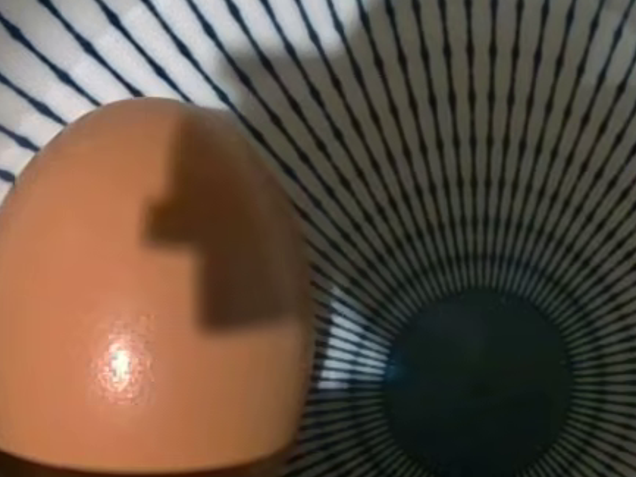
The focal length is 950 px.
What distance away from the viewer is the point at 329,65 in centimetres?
15.3

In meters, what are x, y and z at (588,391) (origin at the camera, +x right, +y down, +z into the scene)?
(0.045, 0.026, 0.160)

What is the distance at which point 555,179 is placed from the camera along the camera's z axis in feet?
0.524

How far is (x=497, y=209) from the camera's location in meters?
0.159

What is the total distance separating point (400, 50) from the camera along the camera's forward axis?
155 millimetres

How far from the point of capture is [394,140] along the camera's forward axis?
0.513 feet

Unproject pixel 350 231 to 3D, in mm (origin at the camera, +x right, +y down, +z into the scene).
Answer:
(5, -1, 156)

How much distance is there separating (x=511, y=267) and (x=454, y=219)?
0.013 m

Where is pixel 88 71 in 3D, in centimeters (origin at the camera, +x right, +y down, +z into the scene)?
(-3.4, -2.4, 14.0)

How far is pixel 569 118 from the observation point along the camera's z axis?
15.9cm

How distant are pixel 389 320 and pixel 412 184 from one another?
2.3 cm

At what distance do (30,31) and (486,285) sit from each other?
82mm

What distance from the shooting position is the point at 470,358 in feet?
0.519

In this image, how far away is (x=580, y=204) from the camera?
0.160 meters

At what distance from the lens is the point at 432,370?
0.515ft
